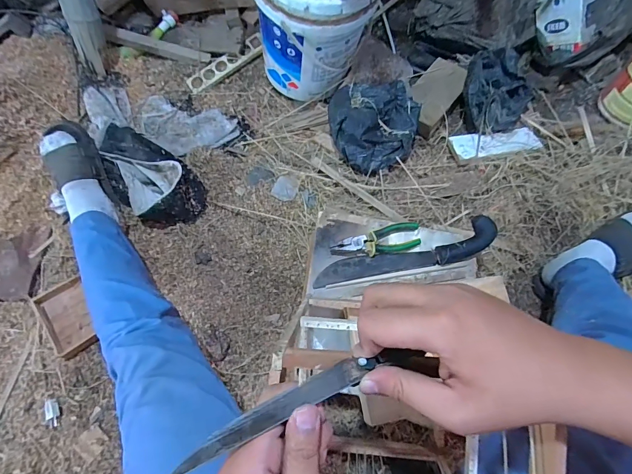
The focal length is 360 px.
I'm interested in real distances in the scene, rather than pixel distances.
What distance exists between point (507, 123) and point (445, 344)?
0.921 m

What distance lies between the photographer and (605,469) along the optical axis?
0.349 metres

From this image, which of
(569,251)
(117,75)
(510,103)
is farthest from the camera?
(117,75)

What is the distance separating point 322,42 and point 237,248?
530 mm

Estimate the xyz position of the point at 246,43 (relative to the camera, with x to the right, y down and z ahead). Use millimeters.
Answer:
(-207, -578, 1064)

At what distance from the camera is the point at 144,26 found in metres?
1.216

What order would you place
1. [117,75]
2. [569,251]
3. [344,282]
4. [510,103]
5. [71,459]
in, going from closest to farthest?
1. [344,282]
2. [71,459]
3. [569,251]
4. [510,103]
5. [117,75]

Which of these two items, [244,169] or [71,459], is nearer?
[71,459]

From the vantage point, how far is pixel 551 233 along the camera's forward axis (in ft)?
2.839

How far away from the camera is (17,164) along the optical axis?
3.121ft

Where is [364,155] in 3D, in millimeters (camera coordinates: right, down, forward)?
(126, -211, 918)

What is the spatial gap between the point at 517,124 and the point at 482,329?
920mm

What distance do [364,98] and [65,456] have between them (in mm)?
1036

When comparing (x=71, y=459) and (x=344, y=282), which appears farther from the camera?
(x=71, y=459)

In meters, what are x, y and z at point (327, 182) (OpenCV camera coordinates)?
(0.029, -0.141, 0.917)

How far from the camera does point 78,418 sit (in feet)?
2.416

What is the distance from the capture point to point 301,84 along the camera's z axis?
986mm

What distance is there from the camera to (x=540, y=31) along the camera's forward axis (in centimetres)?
98.7

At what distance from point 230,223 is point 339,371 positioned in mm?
714

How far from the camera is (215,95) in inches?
42.56

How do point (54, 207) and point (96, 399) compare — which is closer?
point (96, 399)

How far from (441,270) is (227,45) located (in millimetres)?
908

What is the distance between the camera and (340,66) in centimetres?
94.0
